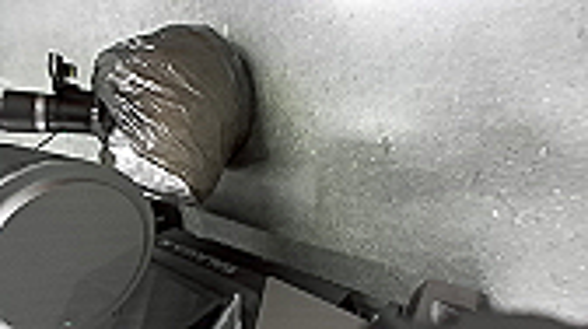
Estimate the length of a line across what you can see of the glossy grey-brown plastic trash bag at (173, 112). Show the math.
Actual size ~ 24.2 cm
Edge pixels: (173, 26), (173, 190)
Apparent size = 190 - 26 = 164 px
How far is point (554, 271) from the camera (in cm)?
33.6
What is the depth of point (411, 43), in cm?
39.5
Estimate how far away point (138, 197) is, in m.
0.294
